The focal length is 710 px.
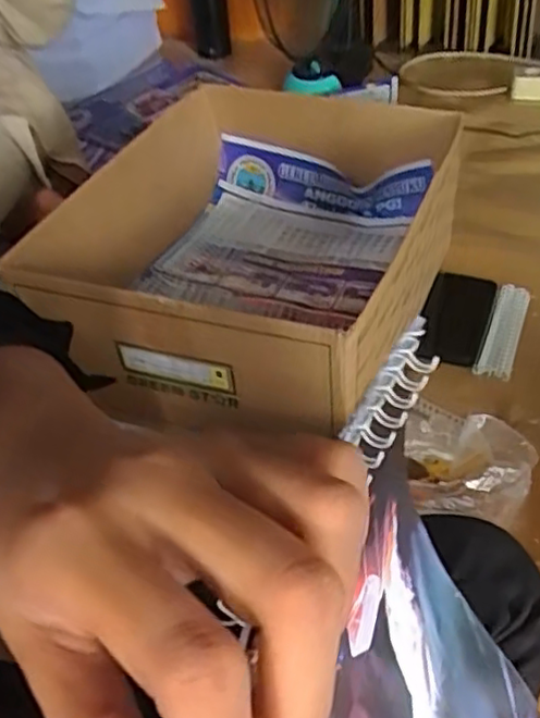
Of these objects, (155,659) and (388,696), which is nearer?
(155,659)

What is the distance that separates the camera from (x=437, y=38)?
1.649m

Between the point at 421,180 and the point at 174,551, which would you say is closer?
the point at 174,551

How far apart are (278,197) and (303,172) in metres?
0.054

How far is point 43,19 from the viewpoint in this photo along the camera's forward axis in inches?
41.69

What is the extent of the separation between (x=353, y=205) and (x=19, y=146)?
449 mm

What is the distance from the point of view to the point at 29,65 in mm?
1138

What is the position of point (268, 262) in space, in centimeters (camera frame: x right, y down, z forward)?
(0.2, -11.6, 95.1)

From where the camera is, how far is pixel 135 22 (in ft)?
5.058

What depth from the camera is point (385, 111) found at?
920mm

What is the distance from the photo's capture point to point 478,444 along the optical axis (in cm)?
61.3

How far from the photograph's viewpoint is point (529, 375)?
0.794m

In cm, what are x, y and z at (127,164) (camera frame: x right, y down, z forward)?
(-17.6, -23.8, 99.1)

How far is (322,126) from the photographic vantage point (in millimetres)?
967

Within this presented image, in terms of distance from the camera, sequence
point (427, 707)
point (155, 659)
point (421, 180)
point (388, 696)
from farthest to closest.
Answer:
point (421, 180)
point (427, 707)
point (388, 696)
point (155, 659)

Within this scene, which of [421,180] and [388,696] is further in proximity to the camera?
[421,180]

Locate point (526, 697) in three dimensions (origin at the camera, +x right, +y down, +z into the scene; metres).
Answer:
(0.148, 0.195, 0.374)

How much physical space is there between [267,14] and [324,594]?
5.070 feet

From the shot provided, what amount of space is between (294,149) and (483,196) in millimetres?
315

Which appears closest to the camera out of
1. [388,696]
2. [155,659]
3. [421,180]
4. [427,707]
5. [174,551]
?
[155,659]

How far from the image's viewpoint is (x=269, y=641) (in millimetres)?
127

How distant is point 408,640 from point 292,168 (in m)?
0.826

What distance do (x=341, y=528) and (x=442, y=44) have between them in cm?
168.3
